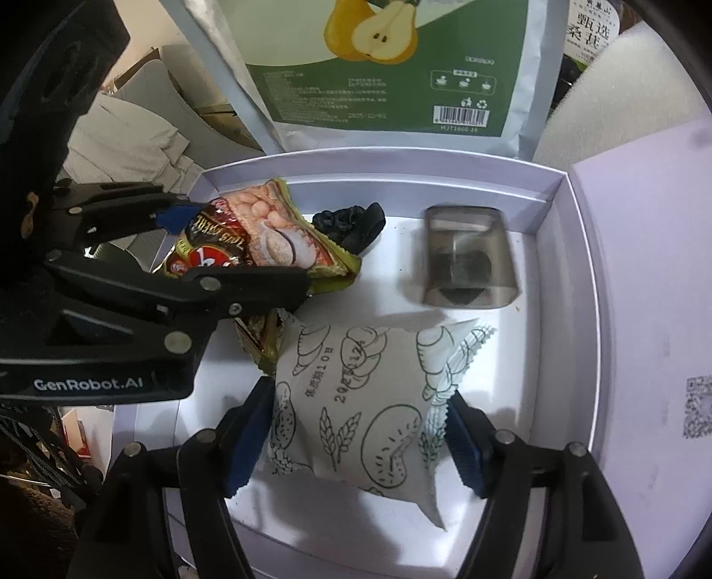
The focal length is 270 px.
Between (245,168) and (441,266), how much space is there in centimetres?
12.9

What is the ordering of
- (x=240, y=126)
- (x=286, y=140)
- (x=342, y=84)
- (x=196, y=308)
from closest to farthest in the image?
(x=196, y=308) → (x=342, y=84) → (x=286, y=140) → (x=240, y=126)

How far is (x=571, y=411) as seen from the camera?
76 mm

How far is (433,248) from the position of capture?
0.401 ft

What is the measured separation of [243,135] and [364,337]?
808 mm

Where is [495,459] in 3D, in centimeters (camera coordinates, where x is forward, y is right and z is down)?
(6.5, 4.2, 4.6)

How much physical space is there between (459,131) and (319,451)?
154 mm

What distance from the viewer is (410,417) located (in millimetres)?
80

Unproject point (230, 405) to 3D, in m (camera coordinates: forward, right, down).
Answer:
(0.149, -0.077, 0.061)

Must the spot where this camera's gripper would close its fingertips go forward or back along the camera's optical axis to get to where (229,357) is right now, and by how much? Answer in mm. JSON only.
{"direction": "forward", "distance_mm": 30}

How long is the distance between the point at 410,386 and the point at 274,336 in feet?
0.219

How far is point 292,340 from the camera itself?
0.116 meters

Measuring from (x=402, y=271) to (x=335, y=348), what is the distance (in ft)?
0.233

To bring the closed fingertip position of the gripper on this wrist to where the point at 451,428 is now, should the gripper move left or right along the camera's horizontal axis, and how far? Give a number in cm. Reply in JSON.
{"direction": "right", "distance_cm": 3.3}

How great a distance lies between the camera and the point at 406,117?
106mm

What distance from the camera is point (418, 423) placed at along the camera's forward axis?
0.259 ft

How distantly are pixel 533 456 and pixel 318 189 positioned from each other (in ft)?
0.555

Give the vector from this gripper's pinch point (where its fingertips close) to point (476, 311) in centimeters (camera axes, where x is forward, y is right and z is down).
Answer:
(0.7, 6.4, -3.4)

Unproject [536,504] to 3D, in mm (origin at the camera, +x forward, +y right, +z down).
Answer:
(68, 71, 77)

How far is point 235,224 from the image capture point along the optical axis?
0.326ft

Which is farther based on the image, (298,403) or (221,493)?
(298,403)

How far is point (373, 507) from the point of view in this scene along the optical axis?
0.114 metres

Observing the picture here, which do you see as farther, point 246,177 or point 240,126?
point 240,126

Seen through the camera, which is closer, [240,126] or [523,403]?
[523,403]

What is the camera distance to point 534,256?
0.449 feet

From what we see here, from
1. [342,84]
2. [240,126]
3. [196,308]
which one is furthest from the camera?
[240,126]

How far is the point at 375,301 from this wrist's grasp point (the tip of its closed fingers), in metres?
0.047
